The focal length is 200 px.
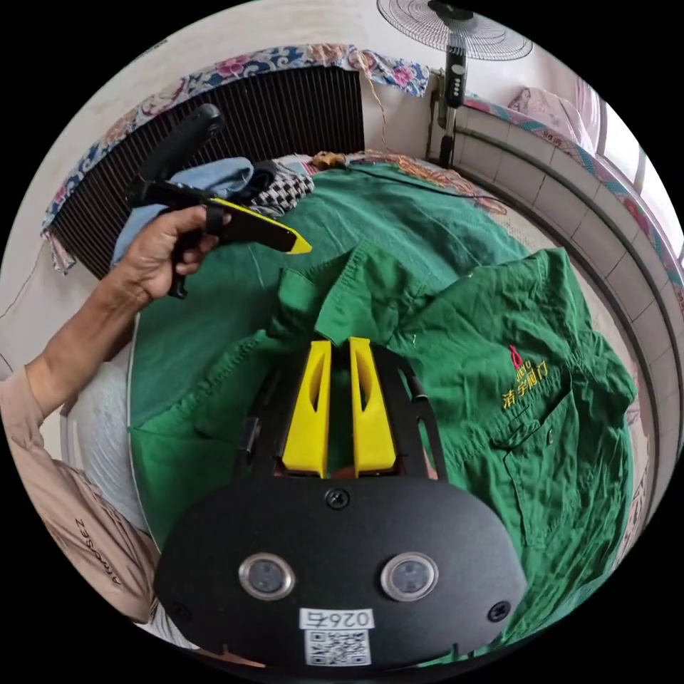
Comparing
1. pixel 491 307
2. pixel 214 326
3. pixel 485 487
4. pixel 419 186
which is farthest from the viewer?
pixel 419 186

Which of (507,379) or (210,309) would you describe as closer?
(507,379)

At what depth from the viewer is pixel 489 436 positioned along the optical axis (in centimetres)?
18.8

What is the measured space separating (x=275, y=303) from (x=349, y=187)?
47.9cm

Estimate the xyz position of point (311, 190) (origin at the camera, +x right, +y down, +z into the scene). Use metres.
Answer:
(-0.083, -0.408, 0.422)

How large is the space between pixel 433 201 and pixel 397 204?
0.101 m

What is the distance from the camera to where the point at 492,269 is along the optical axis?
0.229m

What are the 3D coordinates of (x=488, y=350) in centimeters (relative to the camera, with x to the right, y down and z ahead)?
(18.5, 0.3, 21.7)

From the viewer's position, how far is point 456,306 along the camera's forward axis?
22.1 centimetres

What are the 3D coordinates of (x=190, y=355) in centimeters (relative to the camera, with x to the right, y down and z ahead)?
(-26.5, 1.2, 28.8)

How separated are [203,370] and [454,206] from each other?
0.669 m

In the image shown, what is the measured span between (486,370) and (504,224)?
53.0cm

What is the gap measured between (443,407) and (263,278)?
0.361 m

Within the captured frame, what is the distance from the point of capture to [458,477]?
0.557 ft

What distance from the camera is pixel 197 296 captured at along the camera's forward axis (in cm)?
34.7

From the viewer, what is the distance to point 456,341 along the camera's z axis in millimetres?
220

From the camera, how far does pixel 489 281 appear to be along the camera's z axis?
0.745 feet

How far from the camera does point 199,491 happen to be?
0.538 ft

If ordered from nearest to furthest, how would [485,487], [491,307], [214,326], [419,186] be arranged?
[485,487], [491,307], [214,326], [419,186]

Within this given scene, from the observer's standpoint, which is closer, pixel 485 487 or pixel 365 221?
pixel 485 487

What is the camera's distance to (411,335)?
224 mm

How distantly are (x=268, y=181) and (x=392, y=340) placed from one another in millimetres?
447

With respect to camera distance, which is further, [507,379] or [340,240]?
[340,240]
